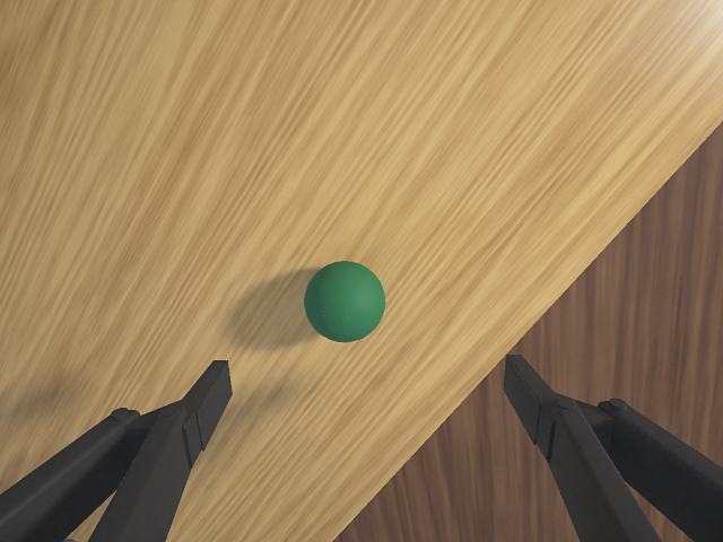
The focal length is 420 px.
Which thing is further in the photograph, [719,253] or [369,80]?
[719,253]

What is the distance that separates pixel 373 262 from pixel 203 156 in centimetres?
9.3

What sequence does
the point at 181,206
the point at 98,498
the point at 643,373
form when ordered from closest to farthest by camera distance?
the point at 98,498
the point at 181,206
the point at 643,373

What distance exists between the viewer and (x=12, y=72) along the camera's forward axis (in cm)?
18.1

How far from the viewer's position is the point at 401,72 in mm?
181

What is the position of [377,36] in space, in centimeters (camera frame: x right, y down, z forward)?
(0.7, -9.8, 17.7)

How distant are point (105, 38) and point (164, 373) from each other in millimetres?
162

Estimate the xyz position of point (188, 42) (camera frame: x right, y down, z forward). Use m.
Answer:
(-0.073, -0.096, 0.178)

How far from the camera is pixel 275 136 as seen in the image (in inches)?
7.48

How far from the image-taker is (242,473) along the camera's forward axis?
25.3 centimetres

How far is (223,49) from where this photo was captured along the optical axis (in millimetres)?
178

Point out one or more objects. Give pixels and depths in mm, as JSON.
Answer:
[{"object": "ball", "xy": [345, 302], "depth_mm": 177}]

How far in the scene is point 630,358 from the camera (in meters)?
0.229

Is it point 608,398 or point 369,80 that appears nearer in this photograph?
point 369,80

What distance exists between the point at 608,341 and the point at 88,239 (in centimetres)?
27.1

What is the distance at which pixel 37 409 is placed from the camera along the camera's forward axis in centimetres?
23.8

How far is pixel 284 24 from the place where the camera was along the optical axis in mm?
175

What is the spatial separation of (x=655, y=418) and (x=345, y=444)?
17.9 cm
